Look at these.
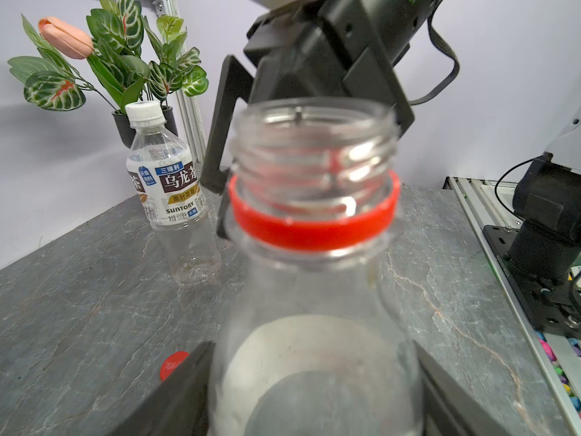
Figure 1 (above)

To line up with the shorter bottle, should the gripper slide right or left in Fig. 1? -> left
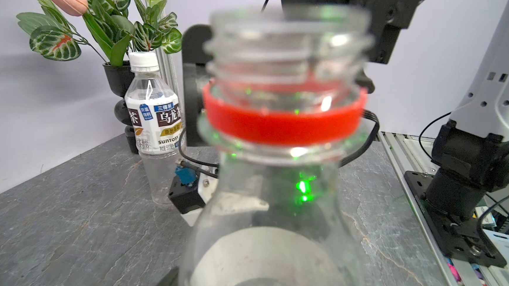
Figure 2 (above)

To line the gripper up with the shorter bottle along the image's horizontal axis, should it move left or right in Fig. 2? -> left
